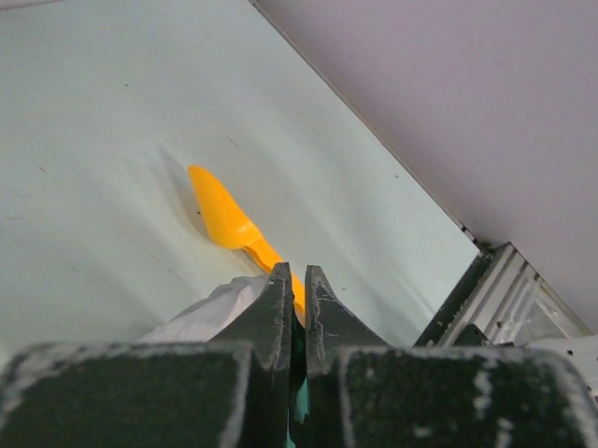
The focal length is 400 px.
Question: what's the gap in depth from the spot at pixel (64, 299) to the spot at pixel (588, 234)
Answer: 214mm

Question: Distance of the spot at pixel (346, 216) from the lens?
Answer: 613mm

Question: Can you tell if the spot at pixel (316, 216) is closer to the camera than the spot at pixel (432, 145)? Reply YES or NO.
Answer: YES

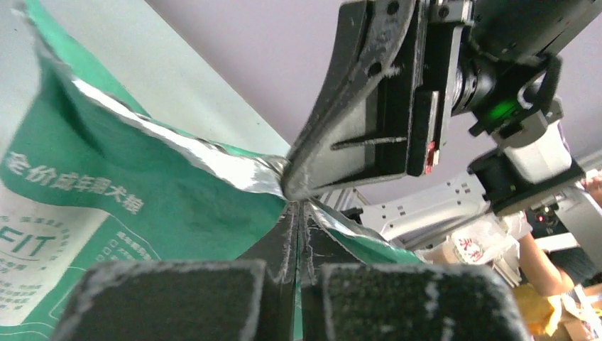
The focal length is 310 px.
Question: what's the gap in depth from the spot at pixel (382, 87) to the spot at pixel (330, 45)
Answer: 527mm

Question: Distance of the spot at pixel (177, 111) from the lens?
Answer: 594mm

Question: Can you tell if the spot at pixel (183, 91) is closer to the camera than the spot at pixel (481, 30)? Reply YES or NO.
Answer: NO

